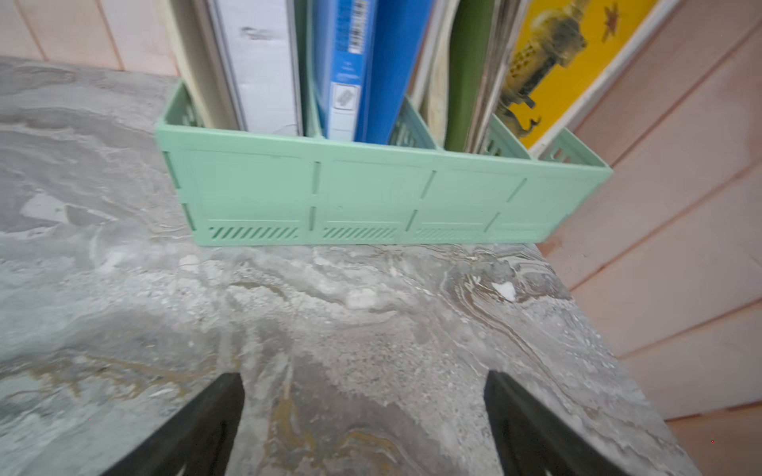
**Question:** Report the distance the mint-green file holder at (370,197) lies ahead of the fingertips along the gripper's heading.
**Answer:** About 11.6 centimetres.

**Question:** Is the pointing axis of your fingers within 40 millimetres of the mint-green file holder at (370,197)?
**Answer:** Yes.

